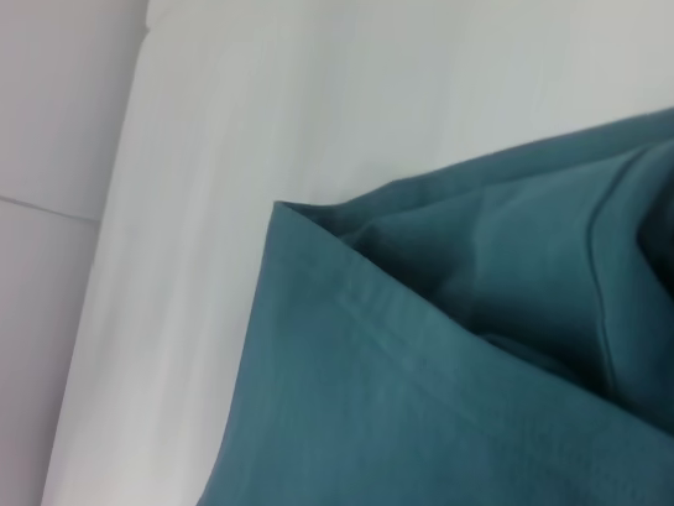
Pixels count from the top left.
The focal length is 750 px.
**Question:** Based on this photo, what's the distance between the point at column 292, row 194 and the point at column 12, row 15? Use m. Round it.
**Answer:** About 0.55 m apart.

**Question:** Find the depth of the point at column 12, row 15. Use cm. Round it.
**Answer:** Its depth is about 81 cm.

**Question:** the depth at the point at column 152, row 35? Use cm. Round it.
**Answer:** About 80 cm.

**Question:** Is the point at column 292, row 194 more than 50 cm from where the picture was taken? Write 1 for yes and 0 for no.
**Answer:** 0

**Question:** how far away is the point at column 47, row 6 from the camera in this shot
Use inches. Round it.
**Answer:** 33 in or so.

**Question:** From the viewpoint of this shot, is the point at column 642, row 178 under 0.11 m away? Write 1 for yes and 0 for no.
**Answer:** 0

